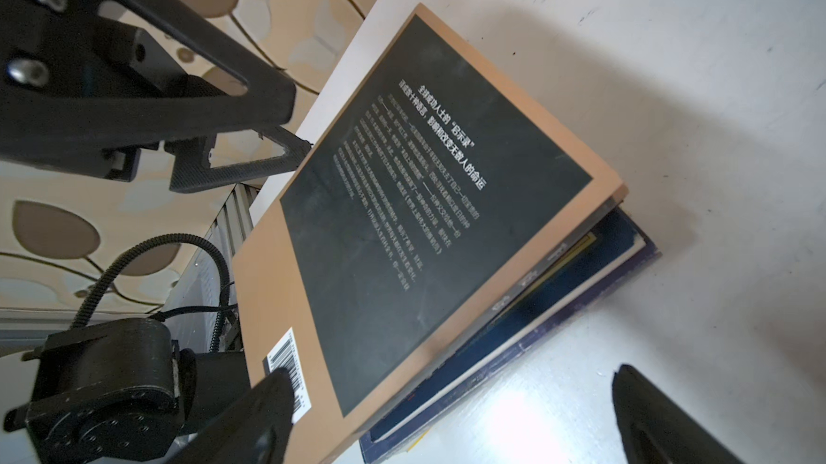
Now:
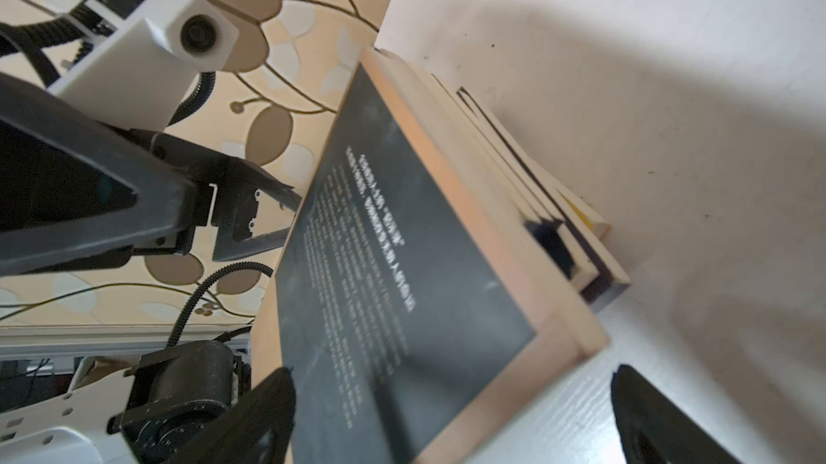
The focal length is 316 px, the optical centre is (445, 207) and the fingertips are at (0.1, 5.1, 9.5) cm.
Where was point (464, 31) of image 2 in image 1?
[481, 34]
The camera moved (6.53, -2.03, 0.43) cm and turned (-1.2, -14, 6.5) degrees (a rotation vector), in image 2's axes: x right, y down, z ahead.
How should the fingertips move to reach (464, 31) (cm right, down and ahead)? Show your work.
Same point in image 1: (481, 34)
Lens distortion: small
Without the rotation = (481, 34) rotated by (1.2, 14, -6.5) degrees = (542, 8)
Shift in x = 542 - 464 = 78 px
Pixels from centre = 542 - 445 = 97 px
Depth = (focal length × move right - pixels from centre × move ahead) / shift = (316 × 6.53 - 97 × 0.43) / 78 = (2063.48 - 41.71) / 78 = 2021.77 / 78 = 25.9 cm
Right of the camera ≈ 1.6 cm
Down from the camera ≈ -13.5 cm
Offset = (right, down, depth) - fingertips = (1.6, -13.5, 25.9) - (0.1, 5.1, 9.5) = (1.5, -18.6, 16.4) cm
Between the fingers? no
